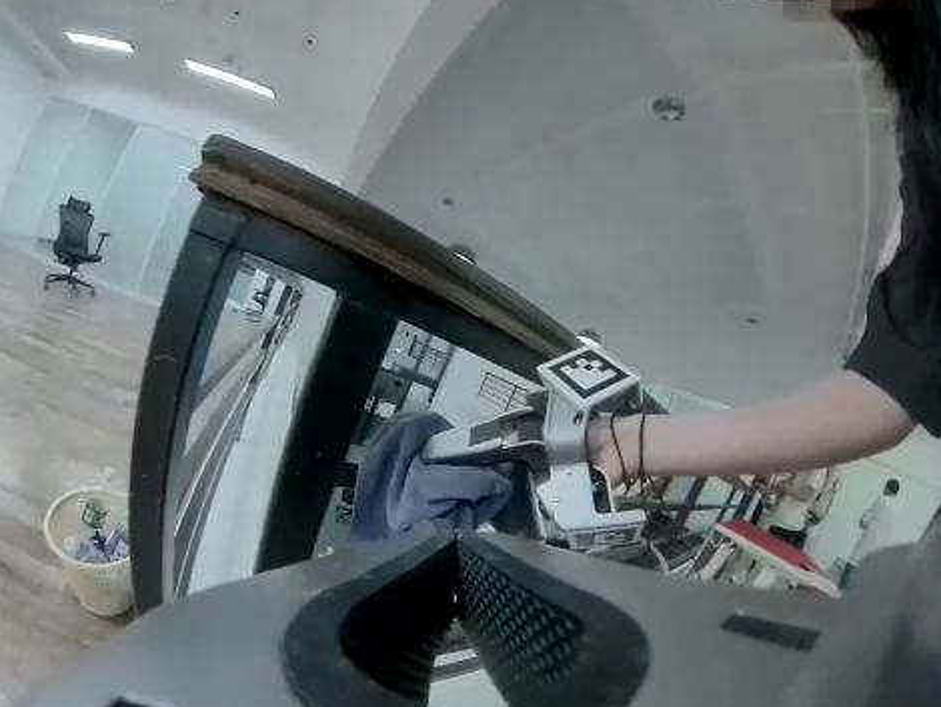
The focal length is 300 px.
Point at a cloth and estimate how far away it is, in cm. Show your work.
Pixel: (403, 491)
Endpoints: (358, 480), (493, 467)
Span in pixels = √((493 − 358)² + (480 − 467)²) = 136 px
Physical span ≈ 12.5 cm
Distance from the camera = focal length × physical span / span in pixels = 300 × 12.5 / 136 = 27.6 cm
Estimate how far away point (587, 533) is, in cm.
20.4
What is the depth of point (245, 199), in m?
0.195
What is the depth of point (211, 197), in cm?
18.7
